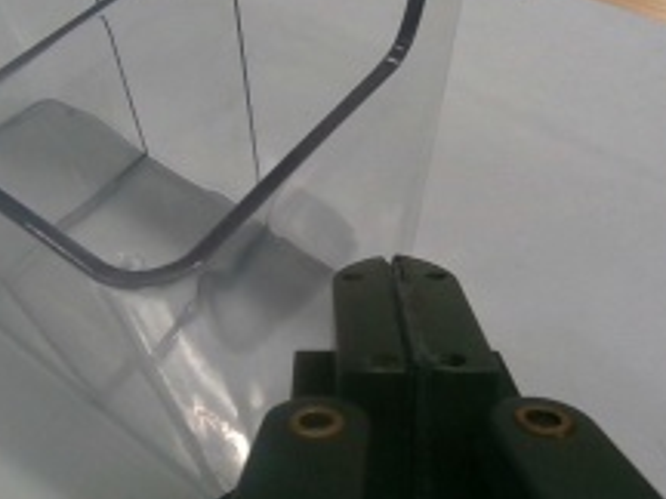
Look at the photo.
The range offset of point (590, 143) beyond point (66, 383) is 4.3cm.
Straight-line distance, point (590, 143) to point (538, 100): 2.2cm.
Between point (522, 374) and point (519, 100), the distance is 9.1cm.
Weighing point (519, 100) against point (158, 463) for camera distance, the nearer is point (158, 463).
